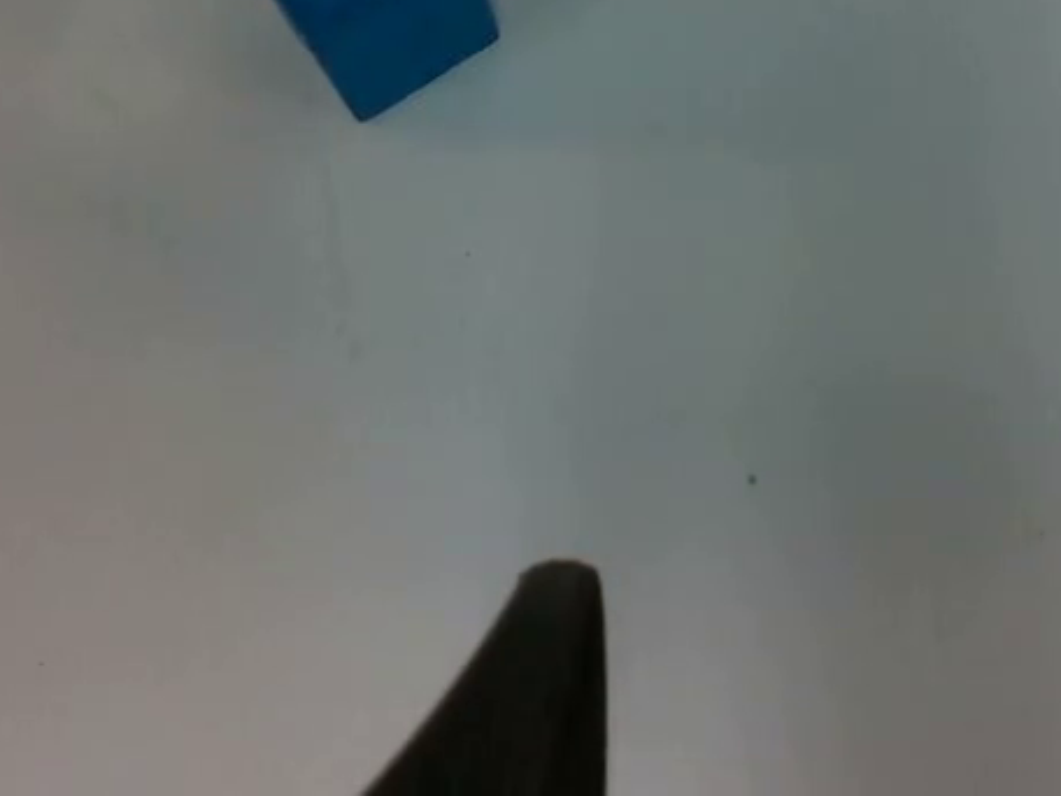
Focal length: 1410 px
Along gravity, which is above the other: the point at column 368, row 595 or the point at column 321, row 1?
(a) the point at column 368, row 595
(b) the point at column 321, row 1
b
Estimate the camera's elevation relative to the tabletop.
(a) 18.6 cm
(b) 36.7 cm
b
